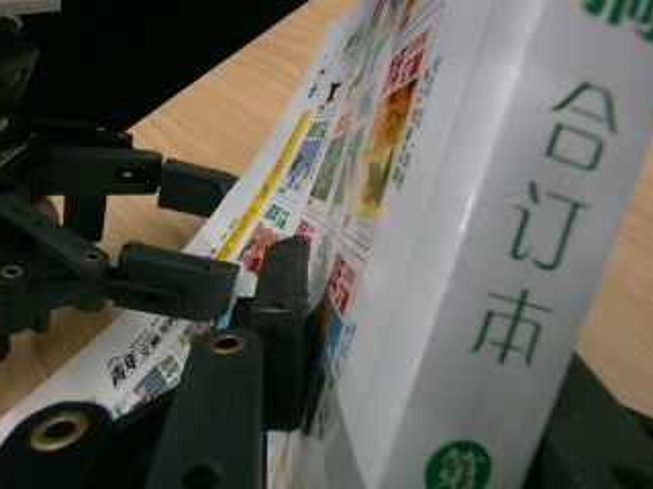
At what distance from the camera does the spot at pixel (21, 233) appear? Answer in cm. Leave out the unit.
14.1
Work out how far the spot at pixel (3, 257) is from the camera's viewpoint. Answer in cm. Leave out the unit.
13.0
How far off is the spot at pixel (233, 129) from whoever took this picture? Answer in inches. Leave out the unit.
12.1
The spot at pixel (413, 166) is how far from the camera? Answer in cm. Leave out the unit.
6.2
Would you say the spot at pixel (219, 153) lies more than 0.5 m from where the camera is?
Nope
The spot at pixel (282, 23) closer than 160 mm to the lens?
Nope
